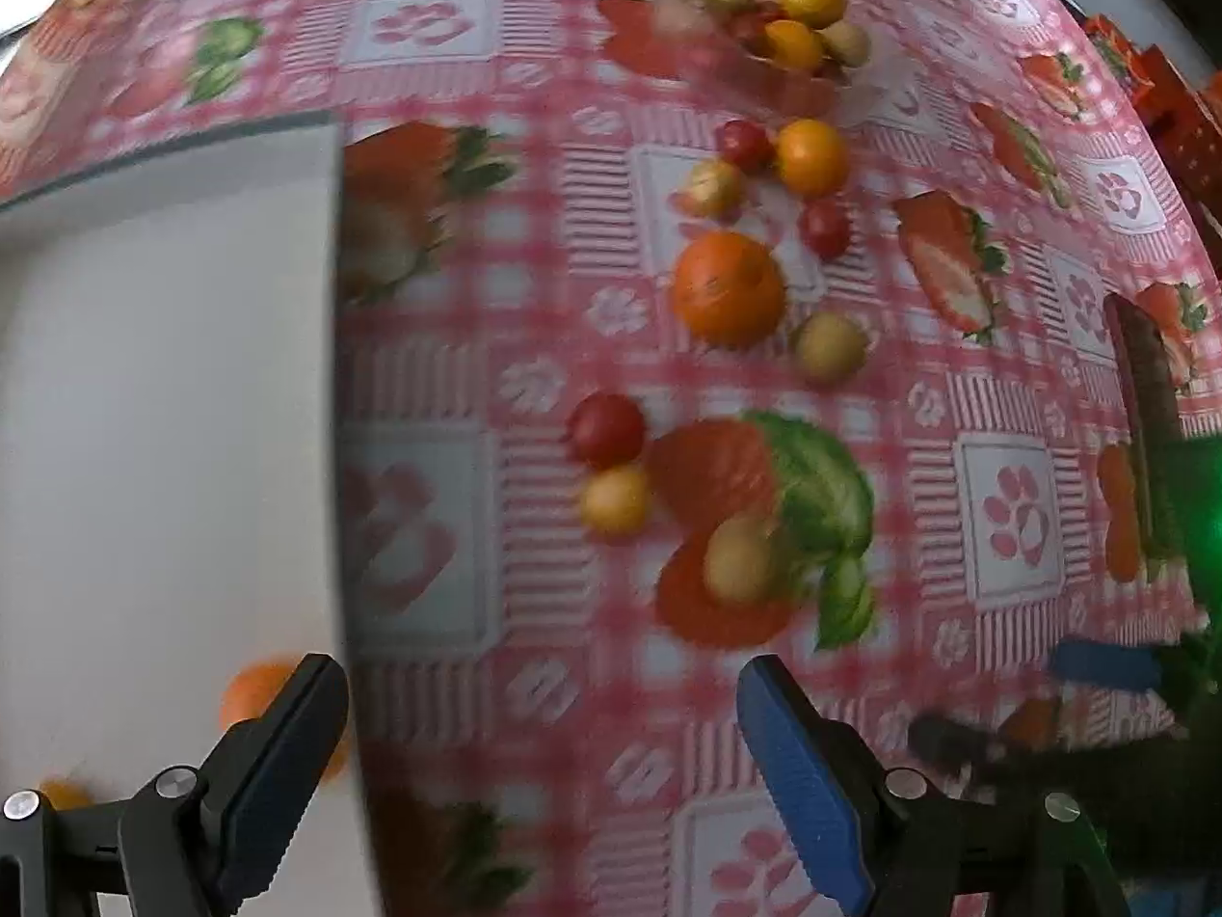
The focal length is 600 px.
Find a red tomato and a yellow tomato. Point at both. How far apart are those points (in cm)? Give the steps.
Red tomato: pixel (607, 429), depth ≈ 17.4 cm
Yellow tomato: pixel (615, 499), depth ≈ 17.1 cm
Difference in the image plane ≈ 2.1 cm
Depth difference = 17.4 - 17.1 = 0.3 cm
Total distance = √(difference in the image plane² + depth difference²) = √(2.1² + 0.3²) = 2.1 cm
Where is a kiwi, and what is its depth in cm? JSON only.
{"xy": [738, 556], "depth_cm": 16.7}
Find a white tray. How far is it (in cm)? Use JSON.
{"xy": [112, 382], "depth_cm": 17.5}
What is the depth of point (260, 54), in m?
0.212
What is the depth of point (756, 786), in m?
0.175
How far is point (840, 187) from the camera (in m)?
0.201
